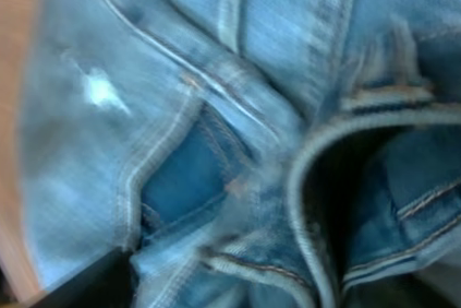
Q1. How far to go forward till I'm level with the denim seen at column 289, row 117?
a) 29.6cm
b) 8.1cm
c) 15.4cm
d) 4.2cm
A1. d) 4.2cm

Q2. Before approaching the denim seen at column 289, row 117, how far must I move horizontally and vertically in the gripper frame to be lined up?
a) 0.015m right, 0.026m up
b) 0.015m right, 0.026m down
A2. a) 0.015m right, 0.026m up

